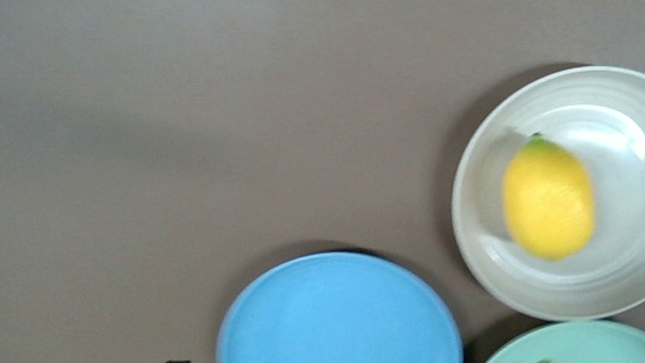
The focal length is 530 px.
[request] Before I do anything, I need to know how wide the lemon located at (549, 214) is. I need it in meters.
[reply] From the image, the width of the lemon located at (549, 214) is estimated at 0.059 m.
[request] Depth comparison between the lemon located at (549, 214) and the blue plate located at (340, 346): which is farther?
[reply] Between the lemon located at (549, 214) and the blue plate located at (340, 346), the one lying at greater depth is the blue plate.
